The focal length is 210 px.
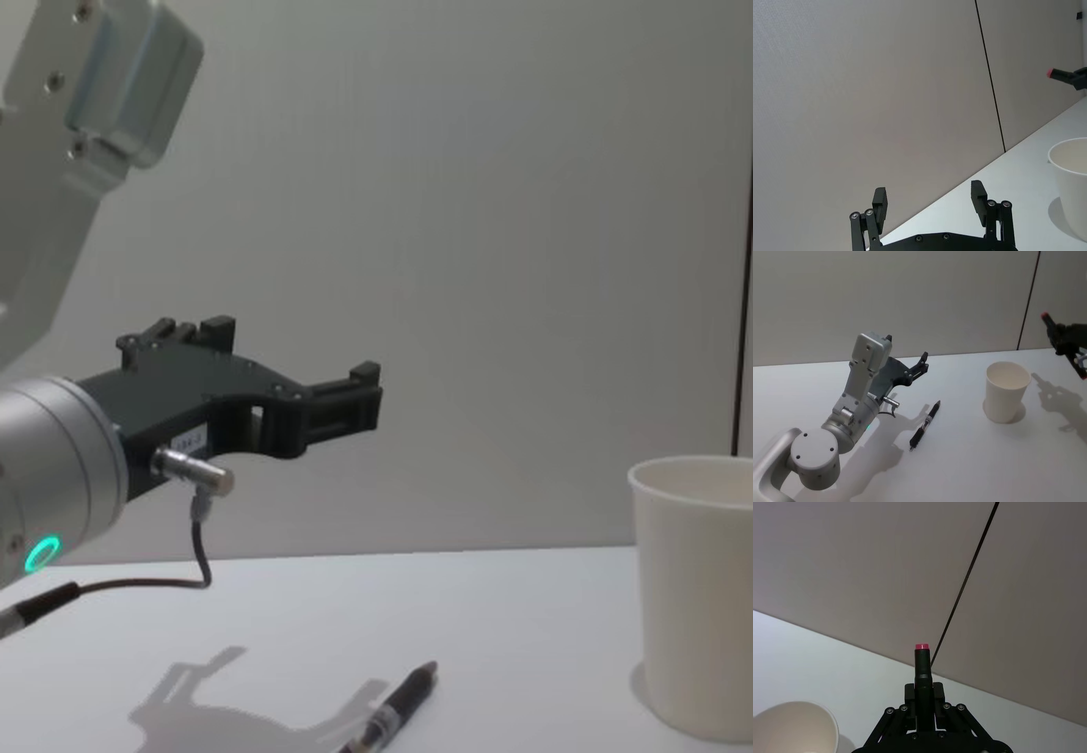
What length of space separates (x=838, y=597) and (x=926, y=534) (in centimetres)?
18.8

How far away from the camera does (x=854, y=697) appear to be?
344 mm

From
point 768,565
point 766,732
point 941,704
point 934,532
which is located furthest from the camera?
point 768,565

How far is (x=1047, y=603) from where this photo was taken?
26.9 centimetres

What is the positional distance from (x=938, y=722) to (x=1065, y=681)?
11.69 inches

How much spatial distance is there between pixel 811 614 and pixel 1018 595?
0.362m

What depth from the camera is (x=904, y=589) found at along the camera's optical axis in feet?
1.001

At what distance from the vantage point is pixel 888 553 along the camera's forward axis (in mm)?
276

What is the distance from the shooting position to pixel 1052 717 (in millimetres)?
385

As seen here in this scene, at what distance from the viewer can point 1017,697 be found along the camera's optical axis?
1.253 ft

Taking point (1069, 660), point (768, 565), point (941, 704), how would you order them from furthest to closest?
point (768, 565) > point (1069, 660) > point (941, 704)

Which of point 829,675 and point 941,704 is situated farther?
point 829,675

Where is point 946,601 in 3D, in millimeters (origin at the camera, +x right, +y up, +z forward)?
(41, 37, 301)

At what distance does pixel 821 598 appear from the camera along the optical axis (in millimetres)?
363

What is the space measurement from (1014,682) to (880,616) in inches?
10.30

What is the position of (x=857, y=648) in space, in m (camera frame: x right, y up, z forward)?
(-0.122, -0.043, 0.415)

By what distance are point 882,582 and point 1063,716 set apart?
412 mm

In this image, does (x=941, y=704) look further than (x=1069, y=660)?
No

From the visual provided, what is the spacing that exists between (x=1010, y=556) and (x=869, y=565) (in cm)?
18.8

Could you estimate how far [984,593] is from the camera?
0.927 feet

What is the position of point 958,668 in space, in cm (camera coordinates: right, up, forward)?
(7.3, -7.5, 37.7)

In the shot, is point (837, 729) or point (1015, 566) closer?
point (837, 729)

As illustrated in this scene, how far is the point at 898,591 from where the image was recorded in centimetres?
31.1
